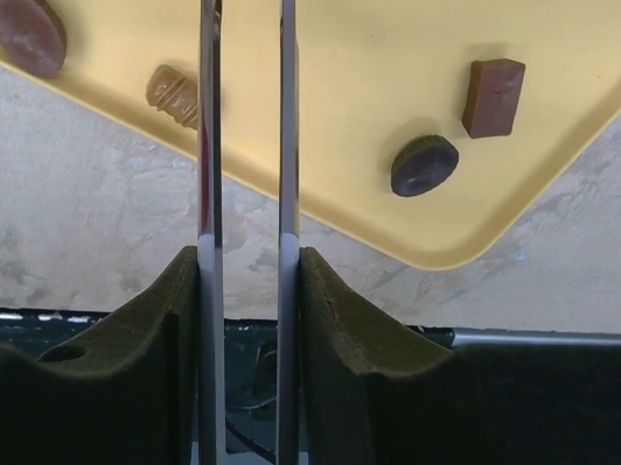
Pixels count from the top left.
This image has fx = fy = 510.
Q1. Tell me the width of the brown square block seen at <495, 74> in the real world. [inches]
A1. 0.9

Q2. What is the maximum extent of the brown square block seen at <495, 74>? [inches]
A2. 1.4

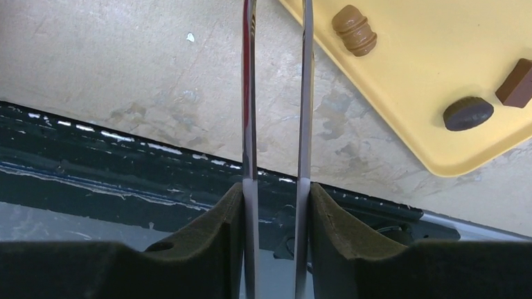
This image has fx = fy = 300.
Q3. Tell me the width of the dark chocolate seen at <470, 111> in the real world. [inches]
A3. 1.0

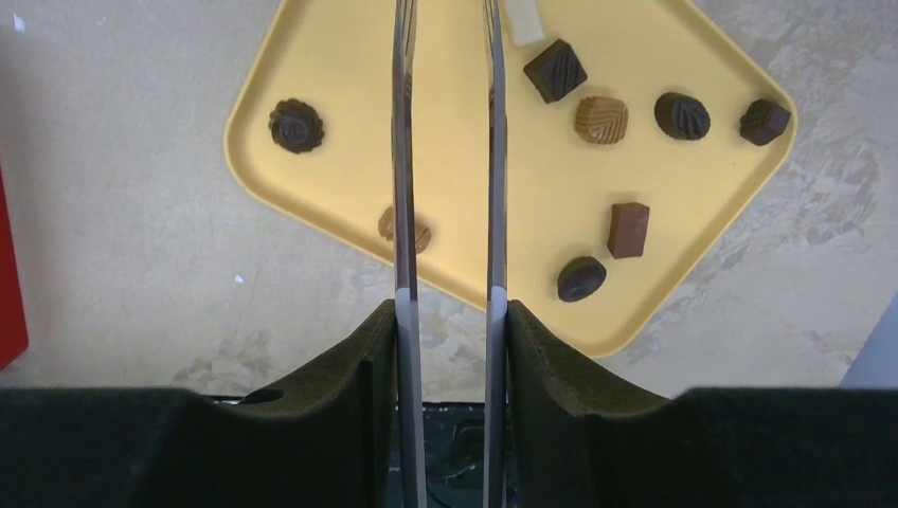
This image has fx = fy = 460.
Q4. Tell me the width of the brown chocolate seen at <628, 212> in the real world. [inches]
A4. 0.9

